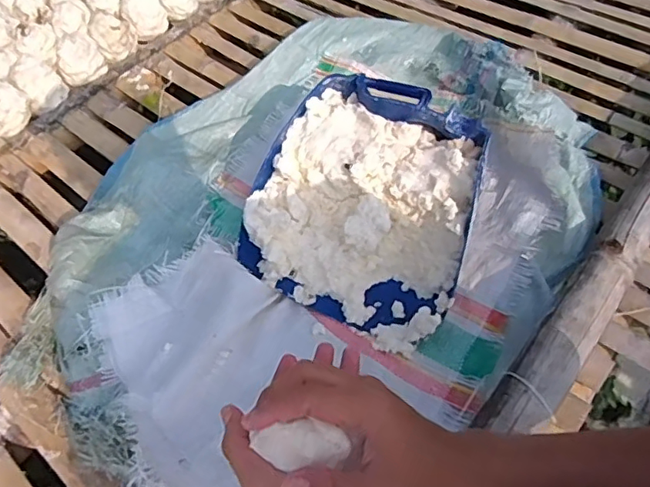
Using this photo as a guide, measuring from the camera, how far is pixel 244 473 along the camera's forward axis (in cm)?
38.8

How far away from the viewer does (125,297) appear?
2.421ft

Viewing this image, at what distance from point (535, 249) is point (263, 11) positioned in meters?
0.779

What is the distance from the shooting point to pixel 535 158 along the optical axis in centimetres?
76.7

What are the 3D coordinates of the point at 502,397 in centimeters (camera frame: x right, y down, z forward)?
(18.2, 15.6, 58.1)

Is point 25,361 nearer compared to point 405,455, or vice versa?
point 405,455

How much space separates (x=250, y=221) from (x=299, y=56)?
414mm

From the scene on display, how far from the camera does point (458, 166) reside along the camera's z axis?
0.724m

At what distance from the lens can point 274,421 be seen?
14.90 inches

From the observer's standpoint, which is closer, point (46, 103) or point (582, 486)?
point (582, 486)

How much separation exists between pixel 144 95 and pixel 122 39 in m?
0.126

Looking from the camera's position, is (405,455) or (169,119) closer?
(405,455)

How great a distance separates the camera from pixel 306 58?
3.328 feet

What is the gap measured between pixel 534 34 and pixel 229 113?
0.597 metres

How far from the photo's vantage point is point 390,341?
707 millimetres

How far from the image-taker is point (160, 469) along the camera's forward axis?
608 millimetres

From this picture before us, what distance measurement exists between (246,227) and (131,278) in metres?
0.165

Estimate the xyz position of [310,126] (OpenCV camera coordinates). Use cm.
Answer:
(-2.1, -17.3, 80.5)

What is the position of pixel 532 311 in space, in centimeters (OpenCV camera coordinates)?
(25.7, 8.3, 69.2)

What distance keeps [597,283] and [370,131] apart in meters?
0.356

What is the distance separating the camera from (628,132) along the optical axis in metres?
0.866

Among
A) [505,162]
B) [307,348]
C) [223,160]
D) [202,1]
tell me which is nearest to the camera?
[307,348]

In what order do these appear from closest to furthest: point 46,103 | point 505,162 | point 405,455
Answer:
point 405,455 < point 505,162 < point 46,103
